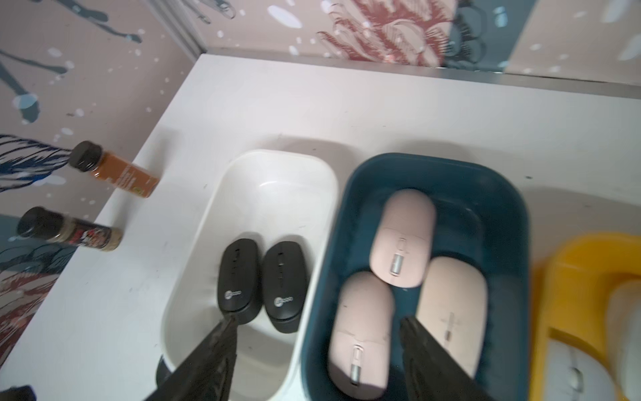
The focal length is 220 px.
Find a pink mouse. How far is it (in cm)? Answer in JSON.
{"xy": [401, 247], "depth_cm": 23.9}
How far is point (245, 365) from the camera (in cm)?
26.3
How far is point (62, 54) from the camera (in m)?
0.38
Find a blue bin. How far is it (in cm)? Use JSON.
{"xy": [481, 220], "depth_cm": 24.9}
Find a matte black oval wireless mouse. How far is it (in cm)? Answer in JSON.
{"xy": [239, 276], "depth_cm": 28.1}
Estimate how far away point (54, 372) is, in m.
0.33
